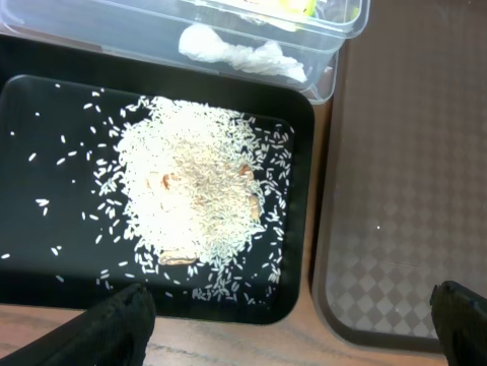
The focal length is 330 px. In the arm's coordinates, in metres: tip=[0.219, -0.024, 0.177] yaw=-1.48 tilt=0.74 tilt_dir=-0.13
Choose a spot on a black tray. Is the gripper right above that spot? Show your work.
Black tray: pixel (16, 67)
Spot straight below the gripper: (244, 282)
Offset right in the image: about -0.197 m
Offset up in the image: about 0.169 m
Image right, in the arm's axes = (cos(yaw), sin(yaw)) = (cos(-1.48), sin(-1.48)) = (0.091, -0.996)
Image up, in the arm's axes = (-sin(yaw), cos(yaw)) = (0.996, 0.091)
Move = offset right * image right + offset up * image up = -0.197 * (0.091, -0.996) + 0.169 * (0.996, 0.091) = (0.150, 0.212) m
New position = tip + move = (0.219, -0.024) + (0.150, 0.212) = (0.369, 0.188) m
Length of the move = sqrt(0.150^2 + 0.212^2) = 0.260 m
Lined up (within 0.02 m)? 0.260 >= 0.02, so no
